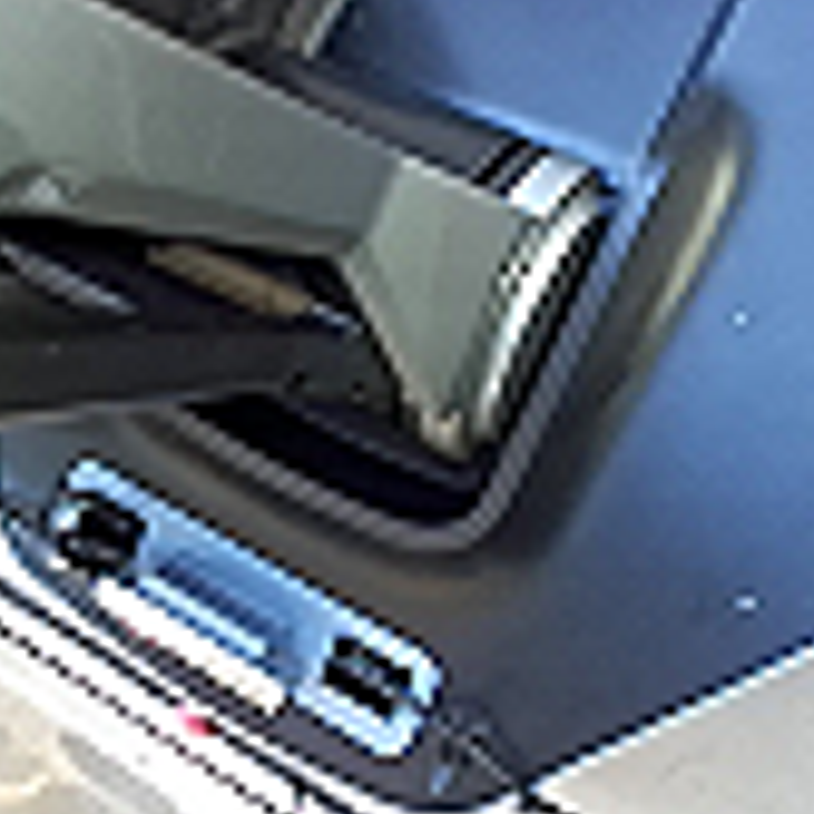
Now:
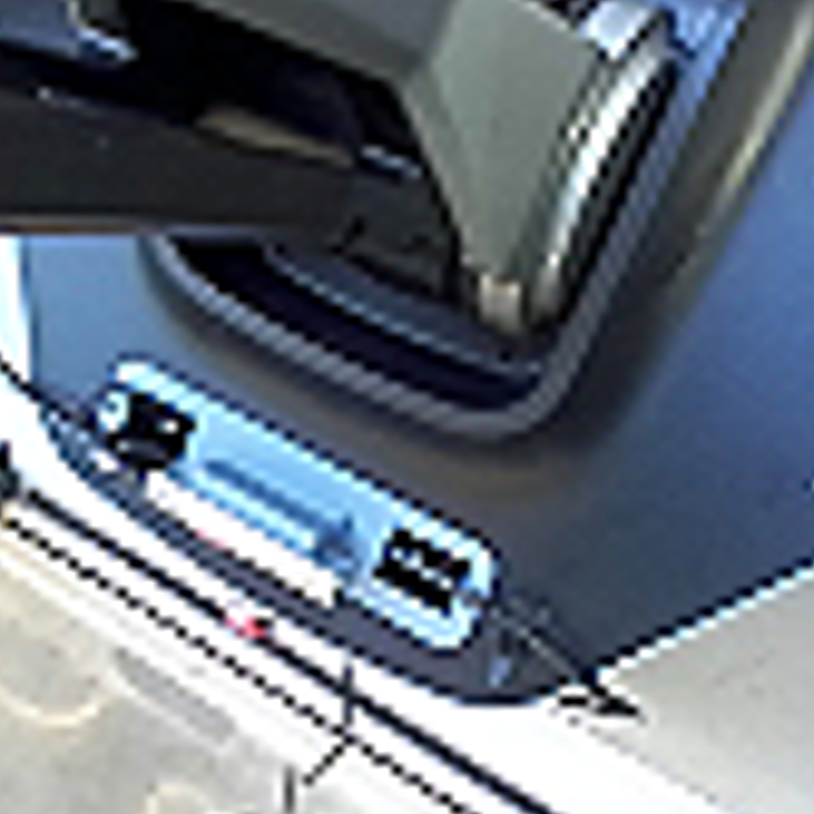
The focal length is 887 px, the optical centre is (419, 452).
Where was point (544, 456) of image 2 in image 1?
[485, 569]
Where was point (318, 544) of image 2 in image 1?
[266, 652]
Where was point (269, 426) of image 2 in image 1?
[225, 534]
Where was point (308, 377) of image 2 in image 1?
[262, 485]
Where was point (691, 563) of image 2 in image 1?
[629, 674]
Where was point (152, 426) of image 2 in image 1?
[103, 525]
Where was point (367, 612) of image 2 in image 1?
[318, 720]
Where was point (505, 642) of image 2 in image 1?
[445, 750]
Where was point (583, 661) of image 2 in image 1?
[522, 770]
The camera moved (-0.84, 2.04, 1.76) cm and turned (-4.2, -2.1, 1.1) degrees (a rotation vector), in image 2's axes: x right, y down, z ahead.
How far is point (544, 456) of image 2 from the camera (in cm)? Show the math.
In image 1: (485, 569)
Lens distortion: small
Corrected for the turn = (485, 569) rotated by (4.2, 2.1, -1.1) degrees = (519, 502)
Disparity in y = 502 - 456 = 46 px
Pixels from centre = 502 - 452 = 50 px
Depth = (focal length * move down - pixels from centre * move ahead) / disparity = (887 * 2.04 - 50 * 1.76) / 46 = (1809.48 - 88) / 46 = 1721.48 / 46 = 37.4 cm
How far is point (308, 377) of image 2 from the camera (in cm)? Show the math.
In image 1: (262, 485)
Lens distortion: small
Corrected for the turn = (262, 485) rotated by (4.2, 2.1, -1.1) degrees = (295, 423)
Disparity in y = 423 - 377 = 46 px
Pixels from centre = 423 - 452 = -29 px
Depth = (focal length * move down - pixels from centre * move ahead) / disparity = (887 * 2.04 - (-29) * 1.76) / 46 = (1809.48 - (-51.04)) / 46 = 1860.52 / 46 = 40.4 cm
